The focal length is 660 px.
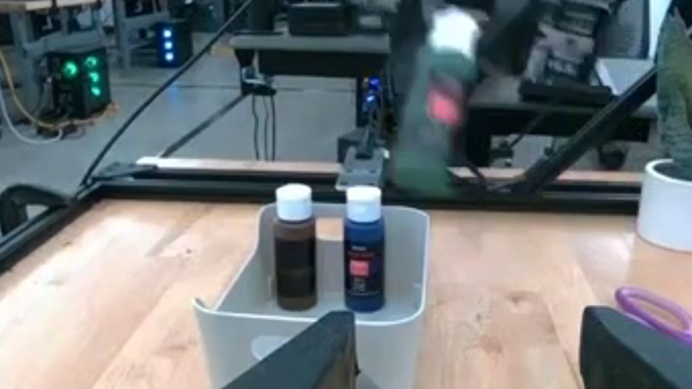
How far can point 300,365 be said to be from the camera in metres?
0.083

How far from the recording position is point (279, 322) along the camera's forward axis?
371 mm

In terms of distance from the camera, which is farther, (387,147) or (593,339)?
(387,147)

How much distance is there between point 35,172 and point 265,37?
284.9 centimetres

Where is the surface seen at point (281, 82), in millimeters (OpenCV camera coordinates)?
(-114, -203, 1224)

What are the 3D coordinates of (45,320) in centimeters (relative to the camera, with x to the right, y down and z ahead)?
(-23.5, 10.0, 53.7)

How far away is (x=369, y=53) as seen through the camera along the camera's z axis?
1116 mm

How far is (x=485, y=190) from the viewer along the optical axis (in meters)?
0.771

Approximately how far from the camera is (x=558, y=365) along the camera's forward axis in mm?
462

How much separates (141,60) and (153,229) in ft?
15.435

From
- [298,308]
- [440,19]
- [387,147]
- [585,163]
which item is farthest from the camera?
[585,163]

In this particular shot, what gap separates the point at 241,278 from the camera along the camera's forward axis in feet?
1.604

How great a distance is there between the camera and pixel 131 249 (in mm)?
671

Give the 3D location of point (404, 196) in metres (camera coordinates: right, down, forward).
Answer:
(0.070, 0.003, 0.784)

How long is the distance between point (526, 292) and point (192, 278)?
0.300 m

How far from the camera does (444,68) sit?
1.260 ft

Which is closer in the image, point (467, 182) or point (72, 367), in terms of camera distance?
point (72, 367)

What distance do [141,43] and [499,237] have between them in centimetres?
484.7

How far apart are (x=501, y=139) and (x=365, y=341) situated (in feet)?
2.620

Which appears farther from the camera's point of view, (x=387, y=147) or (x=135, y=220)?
(x=387, y=147)

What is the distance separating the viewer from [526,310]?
1.775 ft

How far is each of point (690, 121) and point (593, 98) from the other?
367 mm

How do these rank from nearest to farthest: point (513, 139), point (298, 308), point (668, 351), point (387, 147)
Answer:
point (668, 351)
point (298, 308)
point (387, 147)
point (513, 139)
